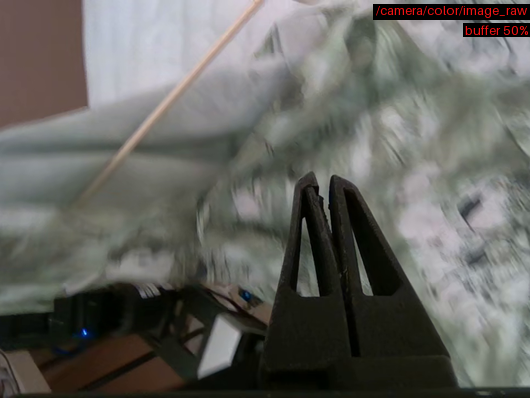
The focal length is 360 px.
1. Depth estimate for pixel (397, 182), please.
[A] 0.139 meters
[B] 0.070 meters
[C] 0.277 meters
C
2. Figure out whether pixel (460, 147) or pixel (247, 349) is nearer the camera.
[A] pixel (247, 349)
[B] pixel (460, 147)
B
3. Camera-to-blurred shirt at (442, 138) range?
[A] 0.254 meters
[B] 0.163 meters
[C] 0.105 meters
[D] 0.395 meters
A
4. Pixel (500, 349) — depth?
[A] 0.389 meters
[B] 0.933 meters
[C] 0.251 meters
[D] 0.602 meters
C
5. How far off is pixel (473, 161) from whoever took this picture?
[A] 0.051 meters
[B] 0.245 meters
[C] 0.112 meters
B
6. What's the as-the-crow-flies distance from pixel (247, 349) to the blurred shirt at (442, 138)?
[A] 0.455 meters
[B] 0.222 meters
A
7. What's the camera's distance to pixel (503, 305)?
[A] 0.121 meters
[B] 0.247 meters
B
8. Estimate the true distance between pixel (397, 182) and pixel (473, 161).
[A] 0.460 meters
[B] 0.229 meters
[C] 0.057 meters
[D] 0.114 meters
C
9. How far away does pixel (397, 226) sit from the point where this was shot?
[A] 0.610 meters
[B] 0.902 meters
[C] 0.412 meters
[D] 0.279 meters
D
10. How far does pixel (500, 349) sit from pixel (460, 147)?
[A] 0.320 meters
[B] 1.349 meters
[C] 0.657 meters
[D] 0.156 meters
D
